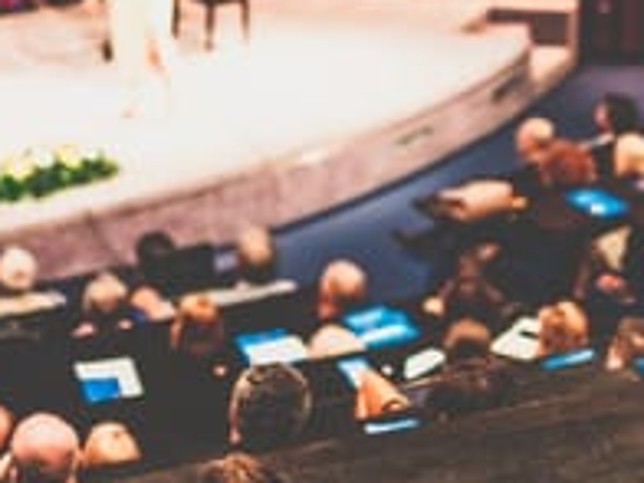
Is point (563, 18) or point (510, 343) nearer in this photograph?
point (510, 343)

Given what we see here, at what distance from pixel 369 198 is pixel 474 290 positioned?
4.95m

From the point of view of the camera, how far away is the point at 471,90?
13725mm

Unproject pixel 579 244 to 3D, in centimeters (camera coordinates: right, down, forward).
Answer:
(94, 1, 943)

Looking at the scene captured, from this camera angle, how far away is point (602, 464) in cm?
477

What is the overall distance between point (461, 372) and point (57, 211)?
5832 mm

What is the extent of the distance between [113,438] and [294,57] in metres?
8.43

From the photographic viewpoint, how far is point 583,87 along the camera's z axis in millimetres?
15353

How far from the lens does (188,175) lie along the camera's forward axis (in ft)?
39.1

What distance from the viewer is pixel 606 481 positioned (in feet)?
15.4

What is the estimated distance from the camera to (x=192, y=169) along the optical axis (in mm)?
12020

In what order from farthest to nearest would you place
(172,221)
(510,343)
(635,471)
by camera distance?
(172,221)
(510,343)
(635,471)

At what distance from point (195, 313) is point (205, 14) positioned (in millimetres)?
7897

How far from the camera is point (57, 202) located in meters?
11.6

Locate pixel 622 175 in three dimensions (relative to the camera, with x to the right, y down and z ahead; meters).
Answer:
(1.14, -0.25, 9.77)

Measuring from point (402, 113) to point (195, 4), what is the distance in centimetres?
293

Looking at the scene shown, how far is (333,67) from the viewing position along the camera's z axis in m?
14.1

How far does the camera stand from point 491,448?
4909 mm

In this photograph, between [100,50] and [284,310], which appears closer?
[284,310]

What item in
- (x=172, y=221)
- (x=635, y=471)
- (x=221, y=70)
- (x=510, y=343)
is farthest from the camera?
(x=221, y=70)

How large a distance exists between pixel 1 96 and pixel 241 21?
82.0 inches

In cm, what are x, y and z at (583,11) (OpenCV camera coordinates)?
(163, -144, 1607)

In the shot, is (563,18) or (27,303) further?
(563,18)
